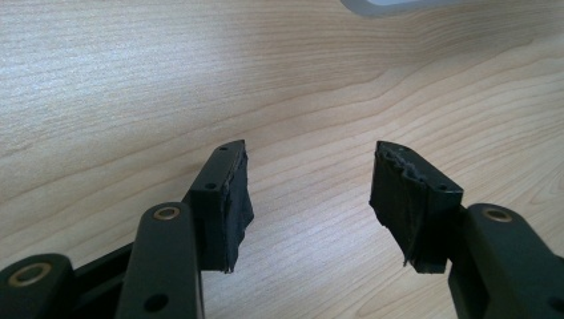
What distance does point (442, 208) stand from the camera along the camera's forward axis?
0.237ft

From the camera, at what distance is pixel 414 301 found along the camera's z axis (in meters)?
0.185

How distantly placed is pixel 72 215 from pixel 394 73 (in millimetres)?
168

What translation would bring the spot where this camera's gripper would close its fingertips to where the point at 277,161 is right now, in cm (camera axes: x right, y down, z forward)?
(-1.2, -0.1, 2.6)

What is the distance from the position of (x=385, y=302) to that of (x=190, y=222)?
154mm

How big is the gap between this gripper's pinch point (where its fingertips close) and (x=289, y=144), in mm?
30

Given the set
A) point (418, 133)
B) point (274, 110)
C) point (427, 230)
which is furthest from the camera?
point (418, 133)

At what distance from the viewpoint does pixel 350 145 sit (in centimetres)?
15.5

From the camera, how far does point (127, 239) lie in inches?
4.39

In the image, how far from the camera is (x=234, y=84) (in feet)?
0.413

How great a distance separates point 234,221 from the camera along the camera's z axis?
85mm

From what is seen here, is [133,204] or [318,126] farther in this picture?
[318,126]

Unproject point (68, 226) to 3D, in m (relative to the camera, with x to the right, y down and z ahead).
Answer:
(-0.077, 0.024, 0.103)

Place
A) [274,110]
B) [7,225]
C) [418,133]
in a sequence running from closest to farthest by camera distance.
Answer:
[7,225] → [274,110] → [418,133]

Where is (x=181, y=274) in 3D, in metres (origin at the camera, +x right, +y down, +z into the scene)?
(-0.019, 0.021, 0.053)

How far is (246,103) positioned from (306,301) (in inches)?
4.14

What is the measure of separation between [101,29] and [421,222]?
0.123 metres

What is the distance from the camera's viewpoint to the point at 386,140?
0.544 ft

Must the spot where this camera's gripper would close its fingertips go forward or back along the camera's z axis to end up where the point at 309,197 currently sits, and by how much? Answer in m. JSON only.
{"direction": "forward", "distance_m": 0.034}

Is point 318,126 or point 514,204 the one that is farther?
point 514,204

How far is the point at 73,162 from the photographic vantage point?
103 millimetres

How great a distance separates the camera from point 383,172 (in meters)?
0.094

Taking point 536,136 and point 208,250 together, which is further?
point 536,136

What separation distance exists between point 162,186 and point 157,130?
0.022 metres

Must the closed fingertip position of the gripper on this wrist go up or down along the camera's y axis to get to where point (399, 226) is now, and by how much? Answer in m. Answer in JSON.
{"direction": "down", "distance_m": 0.018}

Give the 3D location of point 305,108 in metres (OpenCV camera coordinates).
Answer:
(0.011, -0.025, 0.142)

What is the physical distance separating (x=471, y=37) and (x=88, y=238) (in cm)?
24.3
